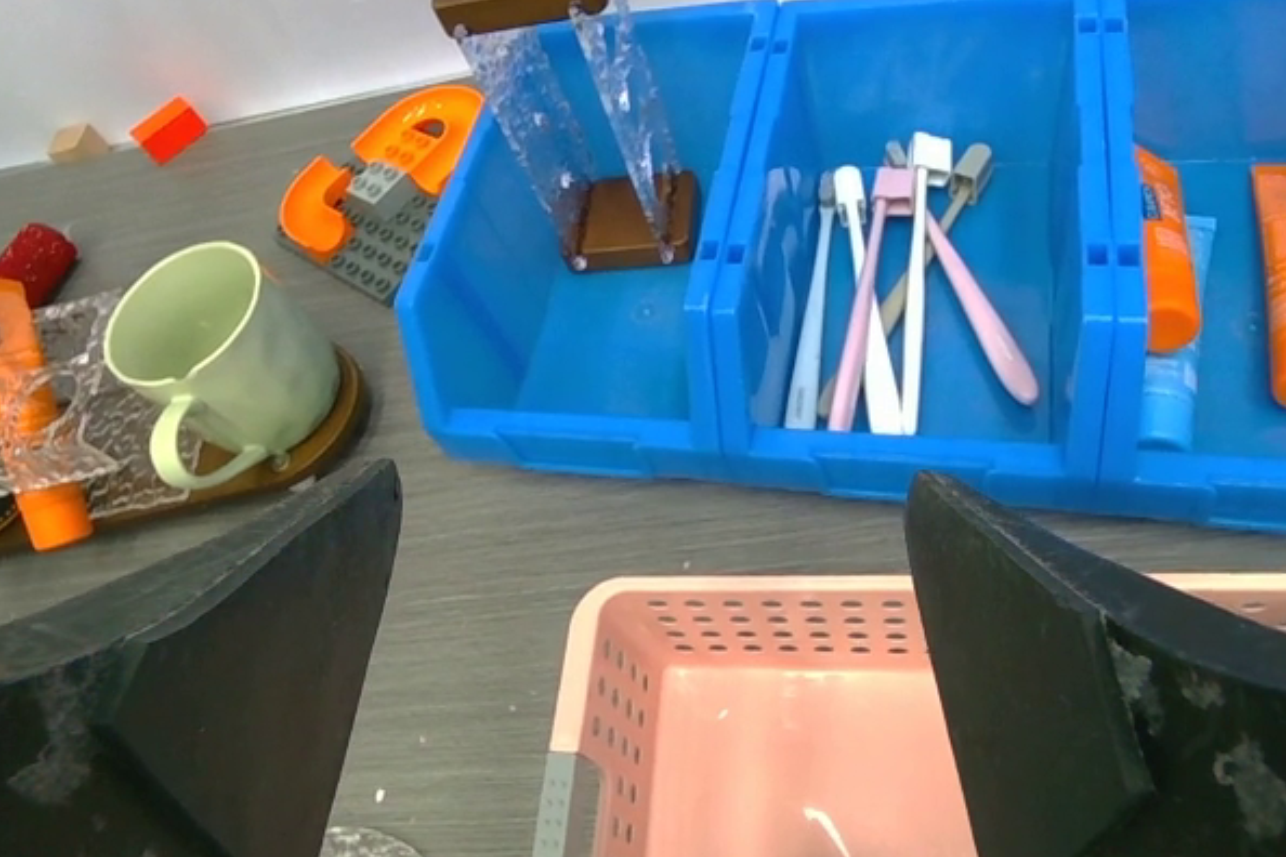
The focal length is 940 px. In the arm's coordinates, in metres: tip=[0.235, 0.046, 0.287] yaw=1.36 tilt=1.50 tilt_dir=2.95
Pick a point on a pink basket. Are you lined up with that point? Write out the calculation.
Pink basket: pixel (780, 747)
Going straight down, the gripper lands at: (838, 818)
Error right in the image ≈ -0.020 m
Error up in the image ≈ 0.027 m
Image right, in the arm's axes = (cos(yaw), sin(yaw)) = (cos(1.36), sin(1.36)) = (0.209, 0.978)
Image up, in the arm's axes = (-sin(yaw), cos(yaw)) = (-0.978, 0.209)
Move = error right · image right + error up · image up = -0.020 · (0.209, 0.978) + 0.027 · (-0.978, 0.209) = (-0.031, -0.014) m
New position = tip + move = (0.235, 0.046) + (-0.031, -0.014) = (0.204, 0.032) m
Distance to move = √((-0.031)² + (-0.014)²) = 0.034 m
Lined up (within 0.02 m)? 0.034 ≥ 0.02, so no
